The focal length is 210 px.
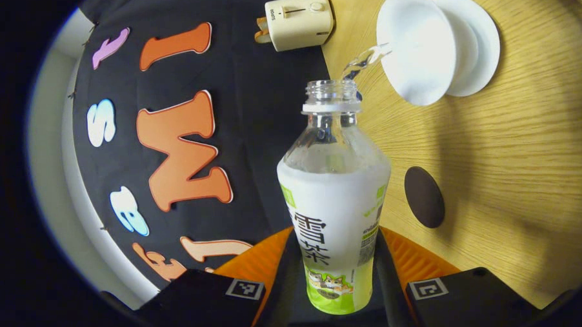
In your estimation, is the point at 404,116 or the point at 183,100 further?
the point at 183,100

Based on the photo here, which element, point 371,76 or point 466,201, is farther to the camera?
point 371,76

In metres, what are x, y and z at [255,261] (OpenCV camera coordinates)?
(-0.022, 0.060, 0.100)

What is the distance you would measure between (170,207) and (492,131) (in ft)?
2.474

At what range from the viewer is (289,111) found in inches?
22.35

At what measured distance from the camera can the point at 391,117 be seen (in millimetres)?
263

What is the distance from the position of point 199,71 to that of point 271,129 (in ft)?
1.153

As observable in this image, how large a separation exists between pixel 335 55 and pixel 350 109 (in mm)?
468

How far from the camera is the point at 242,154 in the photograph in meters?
0.565

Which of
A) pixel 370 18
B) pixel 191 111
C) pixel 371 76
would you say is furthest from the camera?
pixel 191 111

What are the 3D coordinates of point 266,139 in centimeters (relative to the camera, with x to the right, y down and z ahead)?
(-6.8, -7.3, 56.6)

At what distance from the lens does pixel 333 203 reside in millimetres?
81

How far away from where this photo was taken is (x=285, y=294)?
0.076 meters

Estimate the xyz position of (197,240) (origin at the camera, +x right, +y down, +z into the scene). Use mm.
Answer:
(-321, 292, 594)

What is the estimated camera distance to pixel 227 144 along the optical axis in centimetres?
56.5

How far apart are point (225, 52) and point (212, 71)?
81 mm

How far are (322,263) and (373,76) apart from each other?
0.299 m

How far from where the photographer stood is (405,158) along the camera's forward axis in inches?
10.04

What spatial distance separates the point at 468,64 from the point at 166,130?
704mm

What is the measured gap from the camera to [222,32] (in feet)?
1.664

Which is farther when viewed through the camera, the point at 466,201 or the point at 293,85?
the point at 293,85

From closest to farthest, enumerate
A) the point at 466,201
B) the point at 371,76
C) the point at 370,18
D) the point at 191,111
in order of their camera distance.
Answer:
1. the point at 466,201
2. the point at 370,18
3. the point at 371,76
4. the point at 191,111

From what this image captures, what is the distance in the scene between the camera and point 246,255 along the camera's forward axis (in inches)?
4.22
